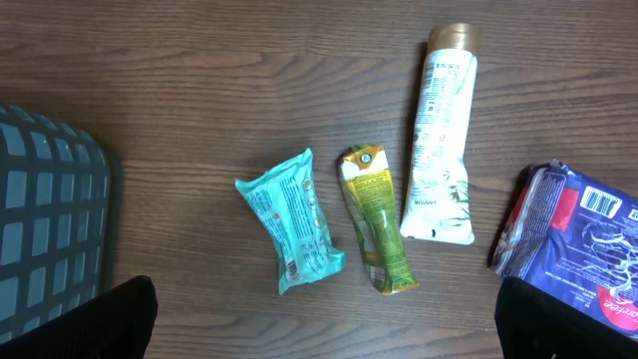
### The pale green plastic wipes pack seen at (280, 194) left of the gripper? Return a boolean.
true

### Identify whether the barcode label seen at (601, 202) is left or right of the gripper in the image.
right

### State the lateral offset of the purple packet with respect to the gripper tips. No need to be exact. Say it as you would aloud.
right two hundred nineteen millimetres

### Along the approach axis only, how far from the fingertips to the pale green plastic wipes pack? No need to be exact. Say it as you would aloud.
two hundred ten millimetres

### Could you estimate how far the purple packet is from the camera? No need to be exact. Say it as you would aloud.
two hundred eighty-three millimetres

